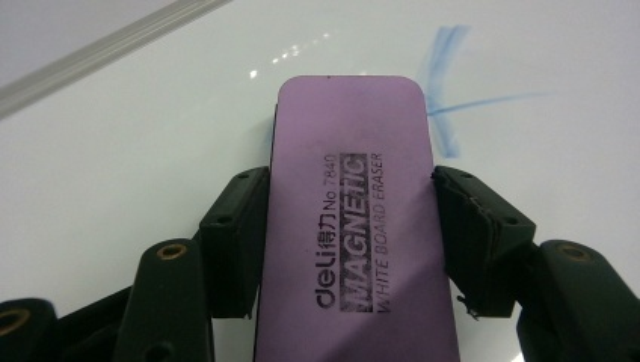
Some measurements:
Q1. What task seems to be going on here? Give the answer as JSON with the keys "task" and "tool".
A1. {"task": "wiping marks off a whiteboard", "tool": "whiteboard eraser"}

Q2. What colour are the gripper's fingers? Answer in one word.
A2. Black

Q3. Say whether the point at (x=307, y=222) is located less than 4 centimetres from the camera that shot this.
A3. No

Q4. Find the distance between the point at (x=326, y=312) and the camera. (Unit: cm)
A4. 7.7 centimetres

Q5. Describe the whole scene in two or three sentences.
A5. A black gripper holds a purple block labelled as a magnetic white board eraser against a glossy white surface. Blue strokes are drawn on the surface to the right of the eraser. A pale grey strip runs across the top left corner, and small bright reflections show on the surface.

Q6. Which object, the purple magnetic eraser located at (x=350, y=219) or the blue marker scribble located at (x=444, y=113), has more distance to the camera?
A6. The blue marker scribble

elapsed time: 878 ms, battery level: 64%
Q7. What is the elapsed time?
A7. The elapsed time is 878 ms.

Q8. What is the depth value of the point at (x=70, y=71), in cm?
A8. 16.3 centimetres

